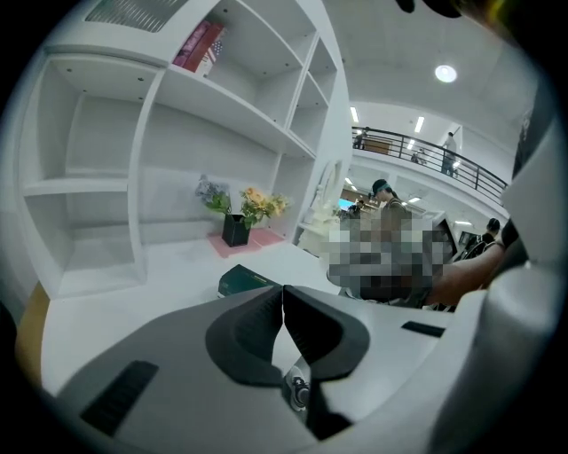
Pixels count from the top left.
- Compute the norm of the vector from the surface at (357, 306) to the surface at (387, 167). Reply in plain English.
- The actual distance between the surface at (357, 306) and the surface at (387, 167) is close to 185.7 inches.
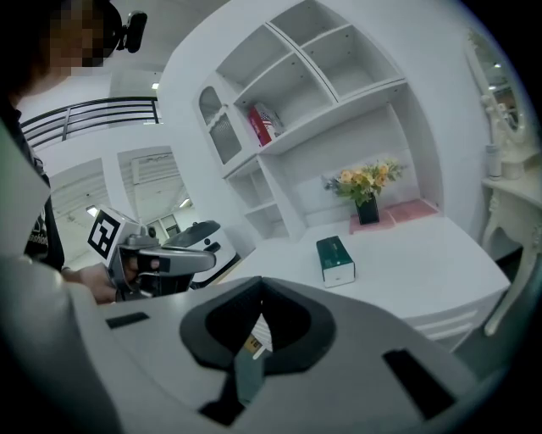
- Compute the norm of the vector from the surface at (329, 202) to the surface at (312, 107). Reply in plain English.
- The actual distance between the surface at (329, 202) and the surface at (312, 107) is close to 21.9 inches.
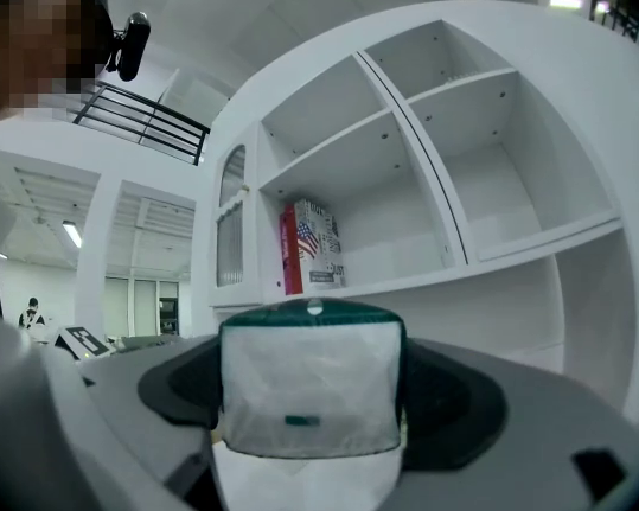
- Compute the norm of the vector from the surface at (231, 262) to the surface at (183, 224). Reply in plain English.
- The actual distance between the surface at (231, 262) and the surface at (183, 224) is close to 103.9 inches.
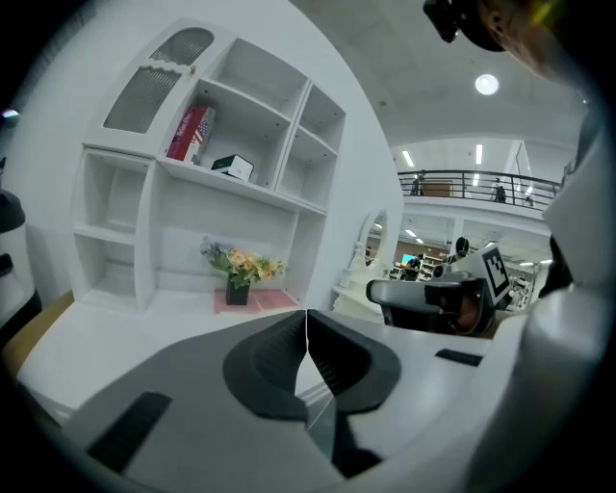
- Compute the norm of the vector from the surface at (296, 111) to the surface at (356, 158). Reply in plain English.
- The actual distance between the surface at (296, 111) and the surface at (356, 158) is close to 32.4 inches.
